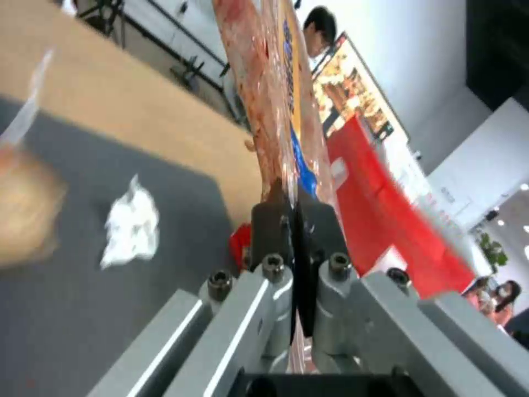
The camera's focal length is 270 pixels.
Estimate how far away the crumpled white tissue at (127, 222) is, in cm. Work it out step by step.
Real size ≈ 6.3 cm
Opposite edges: (107, 219), (157, 227)
Size in pixels = √((157 − 107)² + (227 − 219)²) = 51 px
Distance = focal length × real size / size in pixels = 270 × 6.3 / 51 = 33.4 cm
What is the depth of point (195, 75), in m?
3.190
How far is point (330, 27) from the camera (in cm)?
200.4
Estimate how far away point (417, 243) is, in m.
0.280
